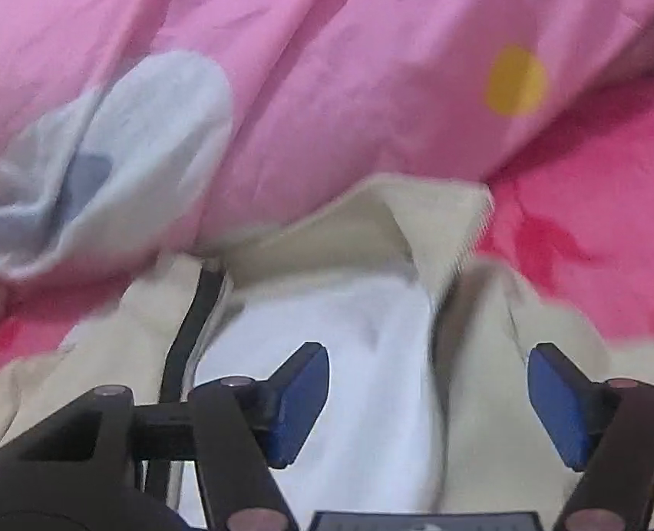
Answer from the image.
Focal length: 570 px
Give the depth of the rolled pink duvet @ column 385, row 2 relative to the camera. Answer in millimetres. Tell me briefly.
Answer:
339 mm or so.
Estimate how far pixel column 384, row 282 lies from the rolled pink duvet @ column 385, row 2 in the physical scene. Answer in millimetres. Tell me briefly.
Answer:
Roughly 177 mm.
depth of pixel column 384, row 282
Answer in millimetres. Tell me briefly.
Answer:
Around 341 mm.
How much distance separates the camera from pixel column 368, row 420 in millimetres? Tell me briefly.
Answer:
Approximately 264 mm.
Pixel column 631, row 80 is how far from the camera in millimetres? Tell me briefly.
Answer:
I'd estimate 444 mm.
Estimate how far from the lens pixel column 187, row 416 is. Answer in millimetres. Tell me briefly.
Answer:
92 mm.
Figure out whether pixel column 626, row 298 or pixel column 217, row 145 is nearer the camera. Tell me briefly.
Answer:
Closer: pixel column 626, row 298
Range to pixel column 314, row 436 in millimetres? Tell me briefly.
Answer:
It's 269 mm away.
